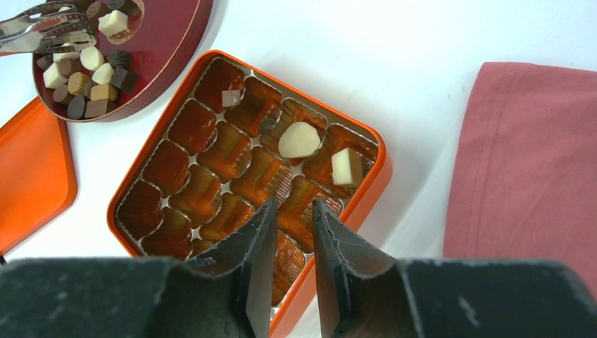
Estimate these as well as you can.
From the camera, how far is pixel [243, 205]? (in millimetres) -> 252 mm
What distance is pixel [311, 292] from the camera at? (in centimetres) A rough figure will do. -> 21 cm
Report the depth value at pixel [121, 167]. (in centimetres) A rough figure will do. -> 36 cm
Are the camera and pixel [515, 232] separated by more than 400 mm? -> No
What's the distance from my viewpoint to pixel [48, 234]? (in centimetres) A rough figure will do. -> 38 cm
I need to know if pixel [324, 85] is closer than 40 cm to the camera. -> Yes
